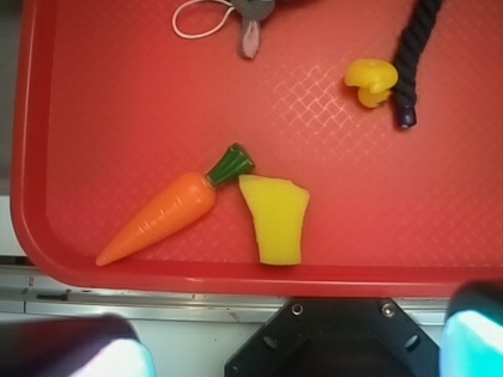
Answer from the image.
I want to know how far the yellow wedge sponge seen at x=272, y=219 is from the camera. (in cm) About 25.6 cm
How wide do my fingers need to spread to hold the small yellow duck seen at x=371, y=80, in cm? About 3.0 cm
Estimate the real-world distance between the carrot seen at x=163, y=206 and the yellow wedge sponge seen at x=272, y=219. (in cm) About 7.3 cm
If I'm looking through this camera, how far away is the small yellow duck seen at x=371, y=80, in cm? About 27.5 cm
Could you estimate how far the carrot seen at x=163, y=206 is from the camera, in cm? About 26.0 cm
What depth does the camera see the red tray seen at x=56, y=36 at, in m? About 0.290 m
